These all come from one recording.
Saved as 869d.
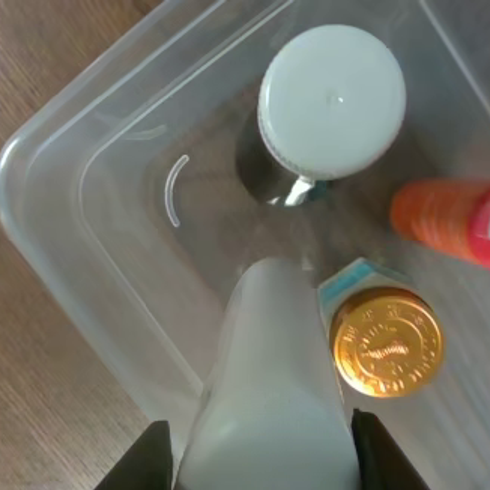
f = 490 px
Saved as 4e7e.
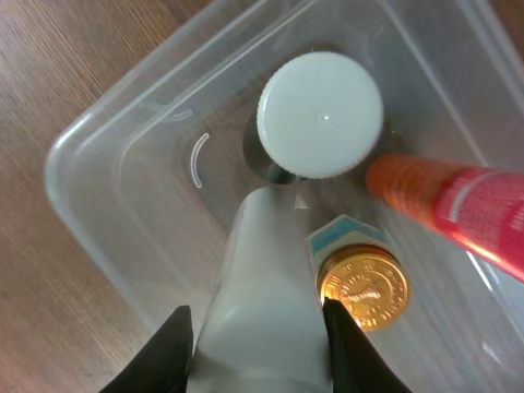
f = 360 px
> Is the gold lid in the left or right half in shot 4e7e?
right
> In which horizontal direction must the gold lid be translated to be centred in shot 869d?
left
